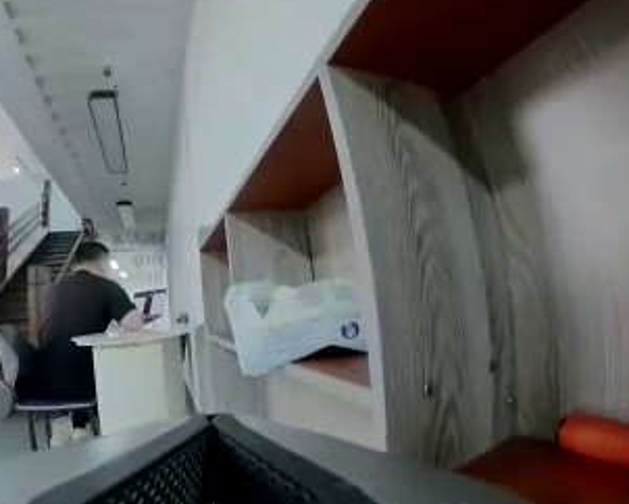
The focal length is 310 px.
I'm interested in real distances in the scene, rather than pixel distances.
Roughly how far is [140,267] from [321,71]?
534.5 centimetres

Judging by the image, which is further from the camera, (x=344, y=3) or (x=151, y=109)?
(x=151, y=109)

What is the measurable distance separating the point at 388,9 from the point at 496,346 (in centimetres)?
22.1

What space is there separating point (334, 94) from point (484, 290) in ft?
0.530

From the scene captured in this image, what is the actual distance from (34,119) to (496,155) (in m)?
2.933

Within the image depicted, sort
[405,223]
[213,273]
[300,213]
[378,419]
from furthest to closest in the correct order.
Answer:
[213,273] → [300,213] → [405,223] → [378,419]

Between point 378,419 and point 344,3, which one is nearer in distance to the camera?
point 378,419

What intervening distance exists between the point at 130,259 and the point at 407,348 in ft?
17.890

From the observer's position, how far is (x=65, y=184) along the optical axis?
2.782 metres

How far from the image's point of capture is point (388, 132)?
20.4 cm

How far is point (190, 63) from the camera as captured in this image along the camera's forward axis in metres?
1.616

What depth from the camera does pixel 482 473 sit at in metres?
0.175

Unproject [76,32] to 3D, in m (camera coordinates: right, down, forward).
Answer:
(-1.368, -1.426, 1.353)

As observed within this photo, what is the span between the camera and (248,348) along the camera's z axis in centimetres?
28.2

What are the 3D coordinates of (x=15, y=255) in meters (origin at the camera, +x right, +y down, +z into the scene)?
(-4.504, 0.009, 3.404)

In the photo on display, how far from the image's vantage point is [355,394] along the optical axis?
189mm

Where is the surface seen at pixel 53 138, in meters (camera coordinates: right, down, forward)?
(-2.261, -1.082, 2.090)

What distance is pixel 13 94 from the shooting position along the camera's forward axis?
4.651ft

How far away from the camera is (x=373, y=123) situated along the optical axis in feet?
0.654

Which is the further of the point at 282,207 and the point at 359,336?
the point at 282,207

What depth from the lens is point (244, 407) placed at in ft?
2.295

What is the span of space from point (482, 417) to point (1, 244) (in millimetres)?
5258

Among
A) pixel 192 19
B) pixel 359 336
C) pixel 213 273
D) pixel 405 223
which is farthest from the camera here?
pixel 192 19
